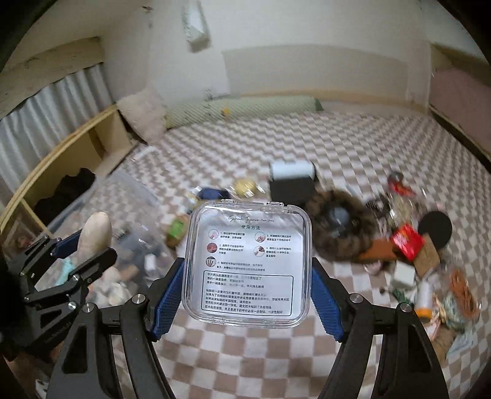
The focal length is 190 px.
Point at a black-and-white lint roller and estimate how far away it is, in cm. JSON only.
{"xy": [292, 180], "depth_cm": 46.7}
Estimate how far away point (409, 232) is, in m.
0.285
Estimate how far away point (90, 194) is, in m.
0.644
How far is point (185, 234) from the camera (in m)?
0.433
